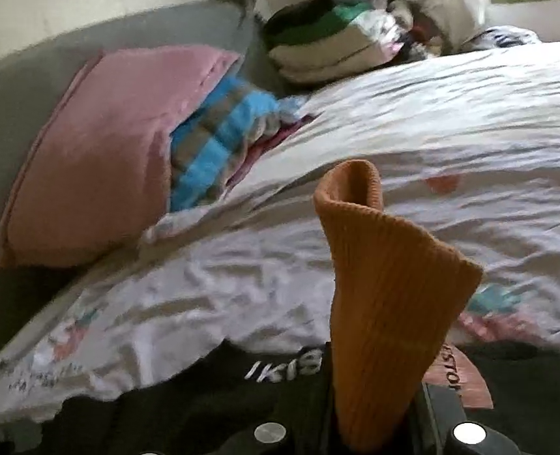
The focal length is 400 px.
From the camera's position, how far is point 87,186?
0.686 meters

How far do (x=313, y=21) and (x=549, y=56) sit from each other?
3.237ft

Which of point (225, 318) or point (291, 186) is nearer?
point (225, 318)

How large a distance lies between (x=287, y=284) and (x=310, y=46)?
1.474 meters

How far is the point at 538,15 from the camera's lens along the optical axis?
1.872 m

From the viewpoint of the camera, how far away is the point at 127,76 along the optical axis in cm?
86.4

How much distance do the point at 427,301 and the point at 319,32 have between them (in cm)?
174.9

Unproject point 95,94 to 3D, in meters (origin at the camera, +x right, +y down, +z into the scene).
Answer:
(-0.450, -0.312, 0.842)

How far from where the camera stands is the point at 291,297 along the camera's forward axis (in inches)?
16.28

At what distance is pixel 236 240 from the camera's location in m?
0.579

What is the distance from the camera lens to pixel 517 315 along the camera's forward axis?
0.263 metres

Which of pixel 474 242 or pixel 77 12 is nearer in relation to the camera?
pixel 474 242

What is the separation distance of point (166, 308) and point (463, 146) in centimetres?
48.4

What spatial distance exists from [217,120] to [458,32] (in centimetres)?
188.4

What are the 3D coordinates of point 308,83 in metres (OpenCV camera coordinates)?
(0.108, -0.649, 1.718)

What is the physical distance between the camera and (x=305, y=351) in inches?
12.50

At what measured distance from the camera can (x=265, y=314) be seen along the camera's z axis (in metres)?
0.409

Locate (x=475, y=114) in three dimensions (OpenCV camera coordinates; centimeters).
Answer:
(37.8, -23.4, 70.5)

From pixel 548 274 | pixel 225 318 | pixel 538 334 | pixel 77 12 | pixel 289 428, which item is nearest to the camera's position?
pixel 289 428

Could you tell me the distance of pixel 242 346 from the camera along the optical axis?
0.376 m

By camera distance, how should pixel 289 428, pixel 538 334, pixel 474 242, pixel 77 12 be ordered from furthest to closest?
pixel 77 12 > pixel 474 242 > pixel 538 334 > pixel 289 428

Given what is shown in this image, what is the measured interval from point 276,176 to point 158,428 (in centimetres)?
56.9
